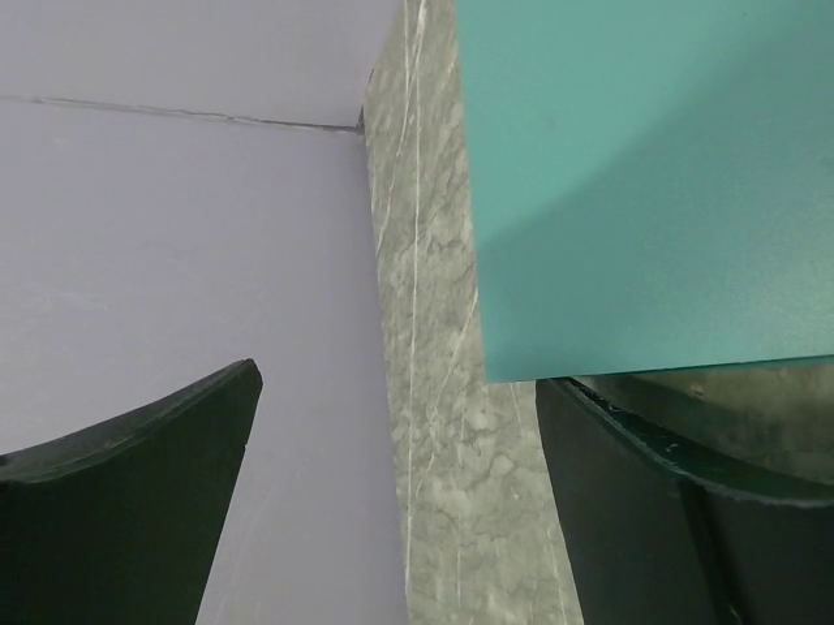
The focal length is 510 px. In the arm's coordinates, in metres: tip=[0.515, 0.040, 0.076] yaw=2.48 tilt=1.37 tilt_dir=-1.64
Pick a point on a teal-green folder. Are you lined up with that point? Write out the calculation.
Teal-green folder: at (649, 137)
Where the gripper would land, going straight down: (519, 375)
Gap right in the image: about 0.055 m
Gap up in the image: about 0.057 m
Image right, in the arm's axes = (cos(yaw), sin(yaw)) = (cos(2.48), sin(2.48)) = (-0.789, 0.614)
Image up, in the arm's axes = (-sin(yaw), cos(yaw)) = (-0.614, -0.789)
Move = gap right * image right + gap up * image up = 0.055 * (-0.789, 0.614) + 0.057 * (-0.614, -0.789) = (-0.078, -0.011) m
Target = tip + move = (0.515, 0.040) + (-0.078, -0.011) = (0.437, 0.029) m
Length of the move = sqrt((-0.078)^2 + (-0.011)^2) = 0.079 m
Lined up (within 0.02 m)? 0.079 >= 0.02, so no
